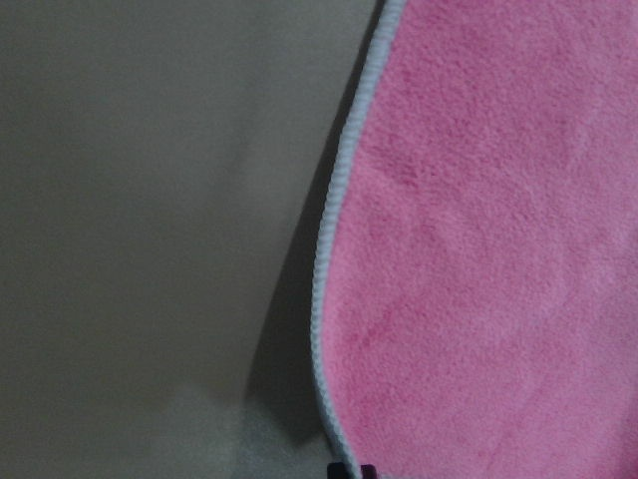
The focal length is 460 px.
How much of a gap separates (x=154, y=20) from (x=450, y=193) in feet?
0.389

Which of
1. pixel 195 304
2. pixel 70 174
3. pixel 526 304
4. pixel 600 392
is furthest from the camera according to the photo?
pixel 600 392

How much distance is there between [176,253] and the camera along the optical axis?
14.4 centimetres

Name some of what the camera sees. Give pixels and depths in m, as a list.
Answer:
- towel (478, 250): 0.194 m

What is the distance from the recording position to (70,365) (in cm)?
13.7

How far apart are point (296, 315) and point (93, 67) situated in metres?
0.099

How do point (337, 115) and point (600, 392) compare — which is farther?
point (600, 392)

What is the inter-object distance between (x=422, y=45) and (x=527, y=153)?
6.7 cm

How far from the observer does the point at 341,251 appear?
0.167 metres

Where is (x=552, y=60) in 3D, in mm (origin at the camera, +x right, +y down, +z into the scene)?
(96, -74, 189)

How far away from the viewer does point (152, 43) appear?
13.0 centimetres

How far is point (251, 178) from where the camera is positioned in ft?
0.488

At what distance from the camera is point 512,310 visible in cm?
20.9

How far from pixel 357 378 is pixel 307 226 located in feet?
0.213

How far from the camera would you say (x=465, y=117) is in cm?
17.7

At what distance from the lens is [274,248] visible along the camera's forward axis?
0.156 metres

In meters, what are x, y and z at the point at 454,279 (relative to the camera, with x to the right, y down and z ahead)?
(0.056, 0.016, 0.192)

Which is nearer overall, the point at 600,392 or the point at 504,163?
the point at 504,163
